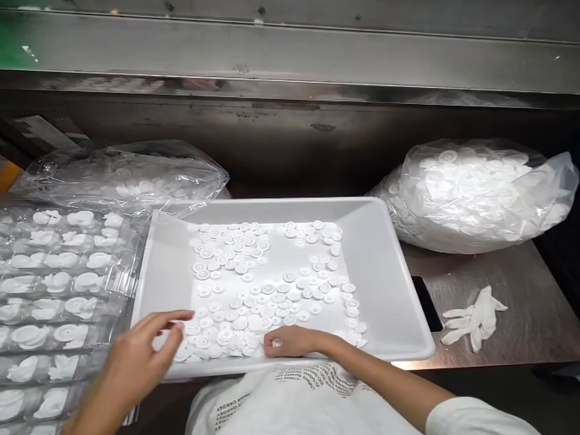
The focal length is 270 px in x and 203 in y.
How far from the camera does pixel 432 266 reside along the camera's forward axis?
60.4cm

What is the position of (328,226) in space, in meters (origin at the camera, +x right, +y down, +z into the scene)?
(0.088, 0.030, 0.633)

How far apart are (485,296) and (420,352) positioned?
27.0 cm

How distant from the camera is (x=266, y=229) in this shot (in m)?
0.614

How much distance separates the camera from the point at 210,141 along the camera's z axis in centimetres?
60.4

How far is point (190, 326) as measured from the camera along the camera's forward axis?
469mm

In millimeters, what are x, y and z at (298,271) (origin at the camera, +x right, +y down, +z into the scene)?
(17, 154, 561)

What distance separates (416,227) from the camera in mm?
535

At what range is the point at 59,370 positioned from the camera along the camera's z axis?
0.322 m

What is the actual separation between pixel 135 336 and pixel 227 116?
47.9 centimetres

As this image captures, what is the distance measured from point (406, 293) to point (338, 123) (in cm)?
43.7

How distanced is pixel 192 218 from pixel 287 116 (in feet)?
1.092

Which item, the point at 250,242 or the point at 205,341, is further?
the point at 250,242

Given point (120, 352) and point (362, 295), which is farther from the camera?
point (362, 295)

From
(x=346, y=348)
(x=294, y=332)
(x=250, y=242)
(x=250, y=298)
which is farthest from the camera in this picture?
(x=250, y=242)

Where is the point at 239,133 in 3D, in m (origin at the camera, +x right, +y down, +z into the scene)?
(-0.102, -0.222, 0.578)

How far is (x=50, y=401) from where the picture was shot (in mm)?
294

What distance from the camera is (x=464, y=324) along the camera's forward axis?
519 millimetres

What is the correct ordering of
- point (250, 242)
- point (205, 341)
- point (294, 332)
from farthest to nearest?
point (250, 242) > point (205, 341) > point (294, 332)

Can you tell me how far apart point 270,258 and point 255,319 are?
0.546 feet

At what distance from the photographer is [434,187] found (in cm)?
45.5

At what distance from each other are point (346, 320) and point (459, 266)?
1.061 feet

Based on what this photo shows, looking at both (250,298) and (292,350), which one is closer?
(292,350)
